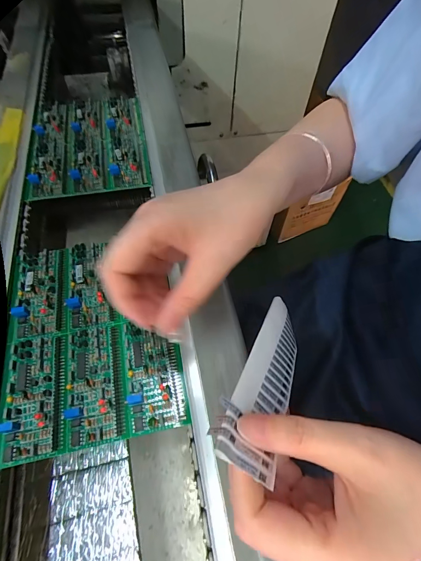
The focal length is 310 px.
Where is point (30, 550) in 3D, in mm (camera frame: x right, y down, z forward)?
(-144, 217, 246)

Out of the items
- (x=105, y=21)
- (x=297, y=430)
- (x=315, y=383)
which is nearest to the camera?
(x=297, y=430)

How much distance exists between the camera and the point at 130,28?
19.02 inches

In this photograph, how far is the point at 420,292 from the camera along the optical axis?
0.751 ft

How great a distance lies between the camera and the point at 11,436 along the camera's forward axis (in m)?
0.198

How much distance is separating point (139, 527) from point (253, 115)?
83.8cm

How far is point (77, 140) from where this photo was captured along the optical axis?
0.352 m

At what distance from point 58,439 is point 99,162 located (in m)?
0.268

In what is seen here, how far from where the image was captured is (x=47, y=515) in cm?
25.7

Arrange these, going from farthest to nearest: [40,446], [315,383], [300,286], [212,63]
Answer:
[212,63] → [300,286] → [315,383] → [40,446]

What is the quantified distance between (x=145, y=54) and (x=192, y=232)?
1.425 feet

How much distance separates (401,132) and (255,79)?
0.523 meters

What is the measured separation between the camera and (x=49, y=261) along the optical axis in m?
0.269

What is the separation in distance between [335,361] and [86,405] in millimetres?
262

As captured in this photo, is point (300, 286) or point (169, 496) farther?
point (300, 286)

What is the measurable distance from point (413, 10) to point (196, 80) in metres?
0.460

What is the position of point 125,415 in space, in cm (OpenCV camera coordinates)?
(-5.8, 9.2, 20.9)

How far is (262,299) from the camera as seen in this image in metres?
0.413

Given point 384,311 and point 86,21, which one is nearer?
point 384,311

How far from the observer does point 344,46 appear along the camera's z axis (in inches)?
26.71

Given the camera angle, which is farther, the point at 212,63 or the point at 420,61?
the point at 212,63

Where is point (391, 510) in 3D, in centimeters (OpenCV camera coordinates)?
(7.3, 9.3, 12.3)

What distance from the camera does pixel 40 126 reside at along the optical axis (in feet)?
1.173
